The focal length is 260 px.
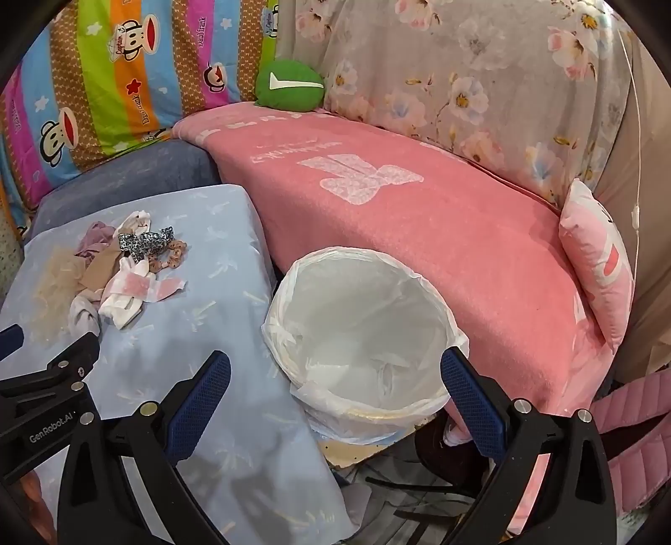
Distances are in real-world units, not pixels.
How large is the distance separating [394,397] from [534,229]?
1.703 ft

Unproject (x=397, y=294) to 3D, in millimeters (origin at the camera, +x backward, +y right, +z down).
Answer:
(-406, 95, 20)

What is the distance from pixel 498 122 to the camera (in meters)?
0.617

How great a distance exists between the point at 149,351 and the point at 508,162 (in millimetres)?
1039

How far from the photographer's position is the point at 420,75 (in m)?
0.696

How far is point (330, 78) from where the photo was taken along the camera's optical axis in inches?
38.22

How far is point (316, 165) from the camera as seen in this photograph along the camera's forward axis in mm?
545

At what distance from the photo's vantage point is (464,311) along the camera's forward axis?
0.331 m

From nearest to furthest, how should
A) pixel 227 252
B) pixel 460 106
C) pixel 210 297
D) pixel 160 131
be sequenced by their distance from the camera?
pixel 210 297 → pixel 227 252 → pixel 460 106 → pixel 160 131

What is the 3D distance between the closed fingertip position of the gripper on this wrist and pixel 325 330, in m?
0.357

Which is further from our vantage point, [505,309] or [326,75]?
[326,75]

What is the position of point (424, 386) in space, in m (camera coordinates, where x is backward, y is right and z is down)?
(-0.313, 0.116, 0.139)

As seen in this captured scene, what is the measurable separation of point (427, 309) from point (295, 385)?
223mm

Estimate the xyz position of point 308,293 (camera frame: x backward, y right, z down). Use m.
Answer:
(-0.399, -0.044, 0.018)

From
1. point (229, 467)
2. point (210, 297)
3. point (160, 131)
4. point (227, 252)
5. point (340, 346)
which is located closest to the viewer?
point (229, 467)

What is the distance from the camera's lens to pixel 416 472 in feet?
2.483

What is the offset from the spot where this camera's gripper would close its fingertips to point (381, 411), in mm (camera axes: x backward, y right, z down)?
(-100, 42, 89)

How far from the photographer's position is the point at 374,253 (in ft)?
1.276

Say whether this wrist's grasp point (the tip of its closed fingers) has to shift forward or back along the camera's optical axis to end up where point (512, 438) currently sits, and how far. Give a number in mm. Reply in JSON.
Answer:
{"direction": "back", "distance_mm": 75}

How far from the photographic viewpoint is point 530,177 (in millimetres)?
645

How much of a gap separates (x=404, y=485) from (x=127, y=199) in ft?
3.888

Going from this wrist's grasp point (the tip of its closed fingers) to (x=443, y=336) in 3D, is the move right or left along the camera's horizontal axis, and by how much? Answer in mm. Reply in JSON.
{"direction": "right", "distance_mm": 143}

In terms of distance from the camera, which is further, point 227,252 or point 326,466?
point 227,252

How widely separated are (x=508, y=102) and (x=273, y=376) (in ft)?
3.156

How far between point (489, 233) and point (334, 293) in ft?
1.088

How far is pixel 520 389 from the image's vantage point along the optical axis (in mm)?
290

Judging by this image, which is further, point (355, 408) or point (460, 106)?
point (460, 106)
